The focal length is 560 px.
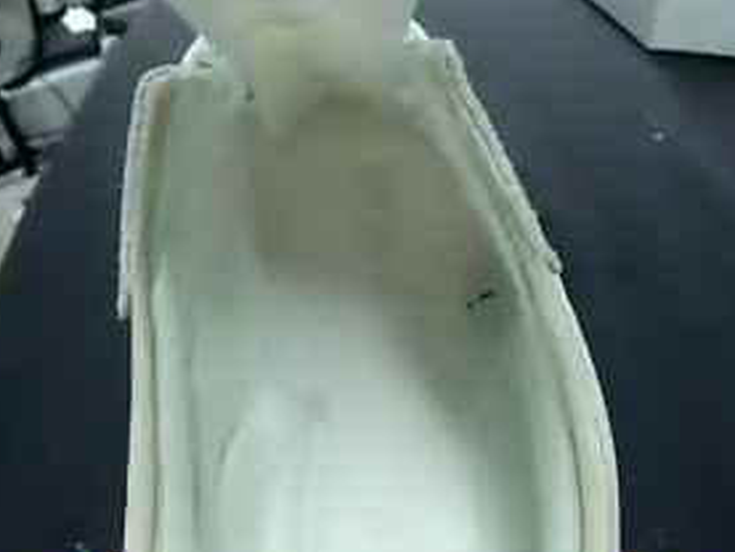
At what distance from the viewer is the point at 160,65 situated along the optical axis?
0.377m

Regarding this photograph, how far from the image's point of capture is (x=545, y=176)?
0.247 metres

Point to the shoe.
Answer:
[367,431]

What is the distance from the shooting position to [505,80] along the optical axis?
310 millimetres

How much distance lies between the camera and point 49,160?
0.308 m

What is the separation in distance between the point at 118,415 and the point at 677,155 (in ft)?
0.931

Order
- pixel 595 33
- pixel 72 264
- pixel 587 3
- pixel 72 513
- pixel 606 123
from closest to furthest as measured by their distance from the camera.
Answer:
pixel 72 513 → pixel 72 264 → pixel 606 123 → pixel 595 33 → pixel 587 3

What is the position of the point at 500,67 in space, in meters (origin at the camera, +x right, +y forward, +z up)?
(0.079, 0.323, 0.130)

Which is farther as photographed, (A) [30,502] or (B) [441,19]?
(B) [441,19]

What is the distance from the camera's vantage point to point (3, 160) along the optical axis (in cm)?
171.9

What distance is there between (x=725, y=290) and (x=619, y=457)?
94 mm

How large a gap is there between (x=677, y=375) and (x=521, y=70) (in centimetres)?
21.8

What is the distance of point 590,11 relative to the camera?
395 millimetres

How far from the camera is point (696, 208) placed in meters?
0.229

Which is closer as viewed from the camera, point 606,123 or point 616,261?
point 616,261

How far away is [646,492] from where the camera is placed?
0.146m

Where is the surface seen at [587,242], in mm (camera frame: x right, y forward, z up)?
(89, 216, 15)

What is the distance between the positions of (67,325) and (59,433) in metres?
0.052
